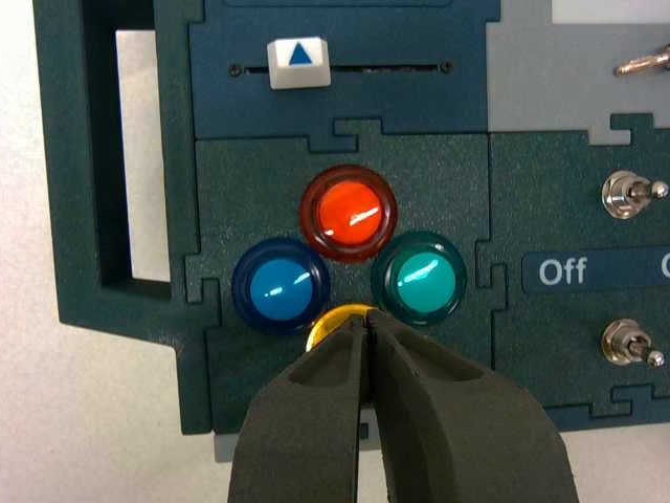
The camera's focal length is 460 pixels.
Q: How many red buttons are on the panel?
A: Just one
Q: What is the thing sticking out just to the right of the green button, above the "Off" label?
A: It is a metal toggle switch.
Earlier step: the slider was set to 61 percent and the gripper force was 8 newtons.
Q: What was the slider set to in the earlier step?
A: 61 percent
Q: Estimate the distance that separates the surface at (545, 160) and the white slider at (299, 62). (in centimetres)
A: 9.1
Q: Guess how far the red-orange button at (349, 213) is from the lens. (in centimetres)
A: 14.5
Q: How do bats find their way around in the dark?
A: Many bats make high-pitched calls and listen for the echoes.
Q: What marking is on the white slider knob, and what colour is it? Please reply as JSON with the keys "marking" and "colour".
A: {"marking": "triangle", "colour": "blue"}
